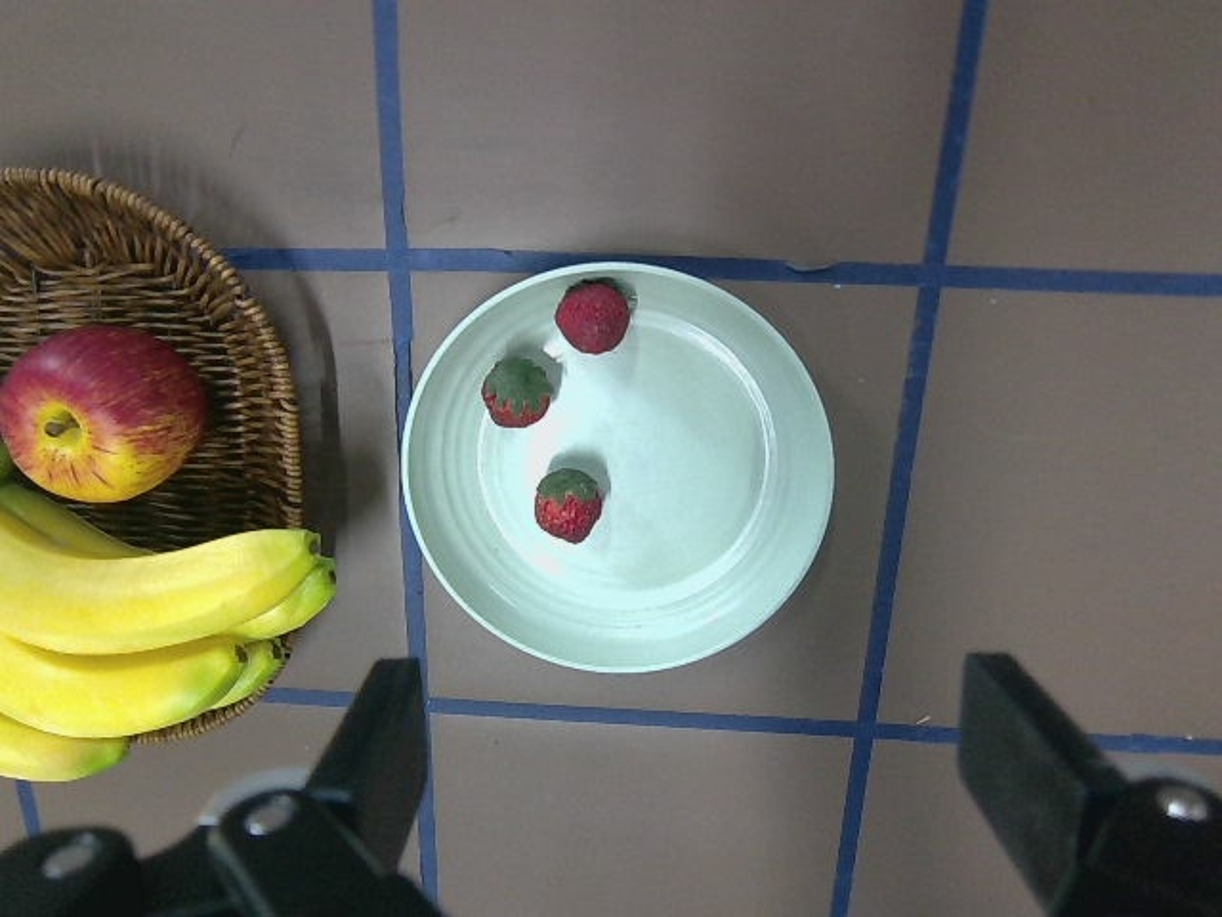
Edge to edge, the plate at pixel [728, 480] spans 19.5 centimetres.
